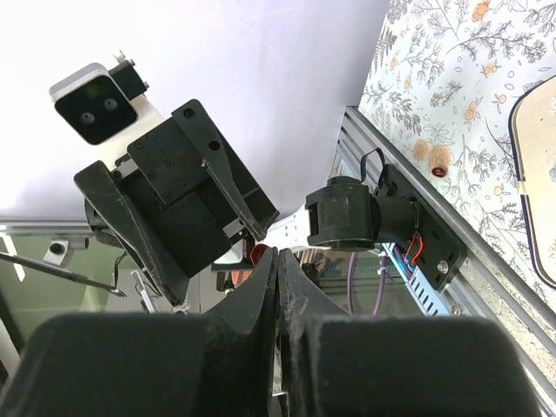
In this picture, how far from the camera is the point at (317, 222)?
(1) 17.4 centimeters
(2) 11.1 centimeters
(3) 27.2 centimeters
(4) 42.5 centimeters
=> 4
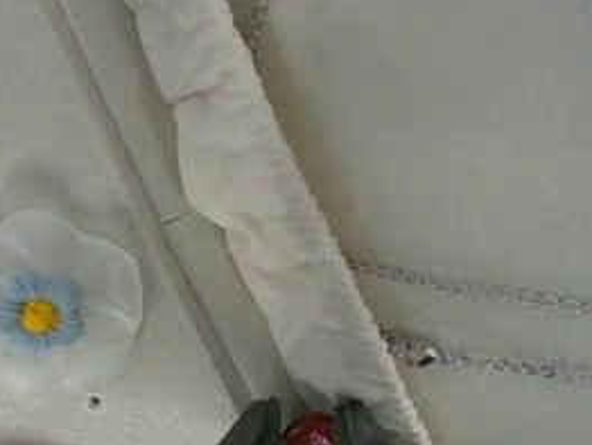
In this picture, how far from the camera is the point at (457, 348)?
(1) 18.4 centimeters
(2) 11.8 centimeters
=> 2
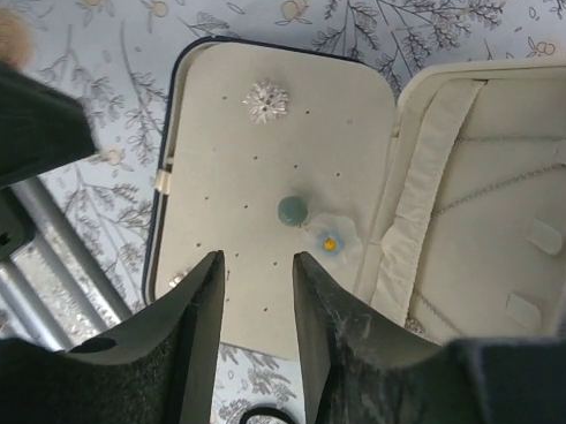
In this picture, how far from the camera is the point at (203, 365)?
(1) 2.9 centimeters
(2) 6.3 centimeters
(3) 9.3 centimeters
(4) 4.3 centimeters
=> 3
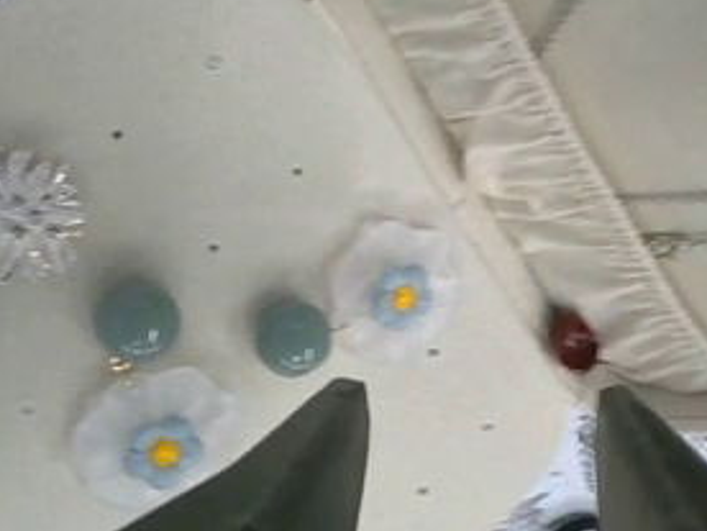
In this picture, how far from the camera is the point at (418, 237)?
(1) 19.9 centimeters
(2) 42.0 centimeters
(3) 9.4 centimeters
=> 1
